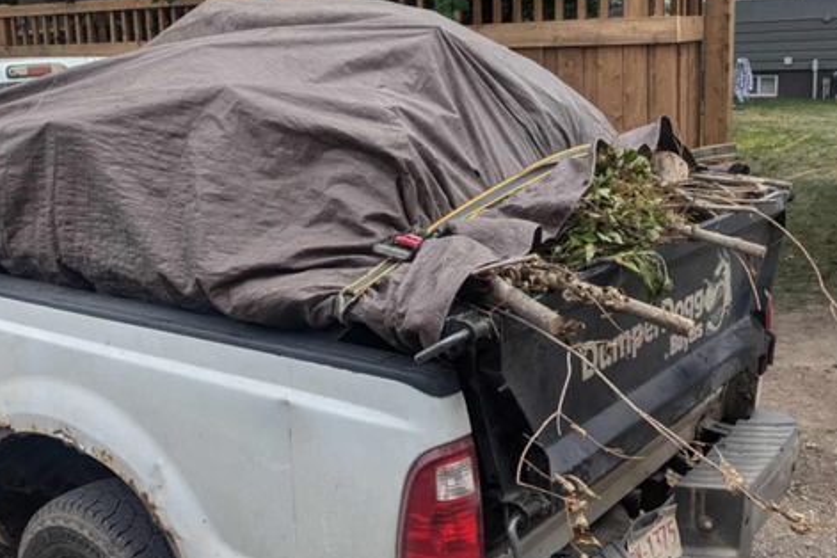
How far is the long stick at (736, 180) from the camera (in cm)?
317.8
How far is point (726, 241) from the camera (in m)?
2.525
